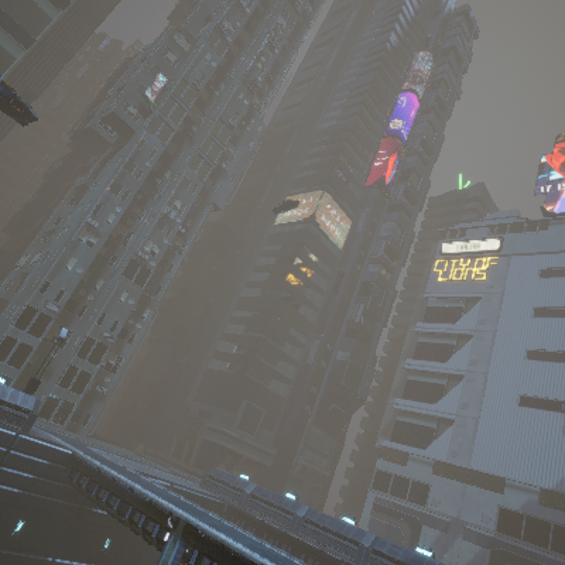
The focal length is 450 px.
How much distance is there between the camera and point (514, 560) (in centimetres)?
4453

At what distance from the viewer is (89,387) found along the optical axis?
152ft

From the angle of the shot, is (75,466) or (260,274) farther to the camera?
(260,274)

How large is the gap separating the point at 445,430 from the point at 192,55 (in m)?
55.3

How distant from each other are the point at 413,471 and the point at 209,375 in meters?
29.9

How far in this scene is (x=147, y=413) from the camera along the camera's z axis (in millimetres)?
62563

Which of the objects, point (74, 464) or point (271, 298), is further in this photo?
point (271, 298)

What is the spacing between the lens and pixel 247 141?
201 ft

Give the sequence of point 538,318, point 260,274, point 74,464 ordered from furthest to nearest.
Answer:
point 260,274 > point 538,318 > point 74,464

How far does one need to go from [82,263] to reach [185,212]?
513 inches

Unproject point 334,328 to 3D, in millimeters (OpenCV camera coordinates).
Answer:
(7952, 6963, 68305)

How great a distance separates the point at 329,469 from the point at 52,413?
40133 millimetres

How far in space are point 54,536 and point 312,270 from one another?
1892 inches

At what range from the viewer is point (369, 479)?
74.3 m

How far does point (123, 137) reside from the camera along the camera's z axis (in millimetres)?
52216

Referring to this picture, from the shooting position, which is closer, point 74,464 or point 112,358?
point 74,464

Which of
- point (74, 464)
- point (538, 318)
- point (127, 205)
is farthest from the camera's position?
point (538, 318)

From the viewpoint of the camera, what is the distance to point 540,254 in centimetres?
6064

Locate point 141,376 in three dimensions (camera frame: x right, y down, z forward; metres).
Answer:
(-20.98, 14.12, 69.18)

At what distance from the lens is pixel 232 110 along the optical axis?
57712mm

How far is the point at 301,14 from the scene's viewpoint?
6949 centimetres

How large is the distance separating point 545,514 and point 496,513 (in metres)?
4.89

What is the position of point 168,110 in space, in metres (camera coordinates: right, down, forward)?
(-12.67, -19.30, 51.54)
